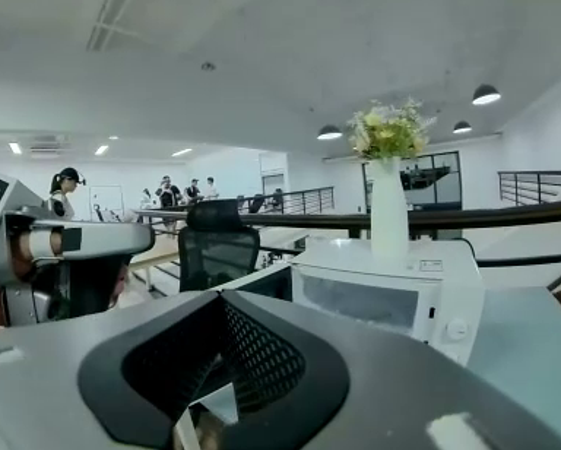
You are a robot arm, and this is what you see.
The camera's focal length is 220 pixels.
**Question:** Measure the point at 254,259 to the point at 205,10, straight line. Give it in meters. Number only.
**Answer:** 2.99

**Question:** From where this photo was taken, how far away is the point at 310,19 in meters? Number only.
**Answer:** 2.33

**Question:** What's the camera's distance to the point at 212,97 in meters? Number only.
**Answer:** 3.29

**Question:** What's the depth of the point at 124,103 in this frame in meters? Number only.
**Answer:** 2.41

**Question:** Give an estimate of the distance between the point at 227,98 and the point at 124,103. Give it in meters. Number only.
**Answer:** 1.80

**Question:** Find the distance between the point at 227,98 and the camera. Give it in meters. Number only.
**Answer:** 3.48

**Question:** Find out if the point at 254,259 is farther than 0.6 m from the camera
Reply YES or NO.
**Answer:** YES

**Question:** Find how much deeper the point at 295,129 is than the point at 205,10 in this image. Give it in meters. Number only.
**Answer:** 3.09

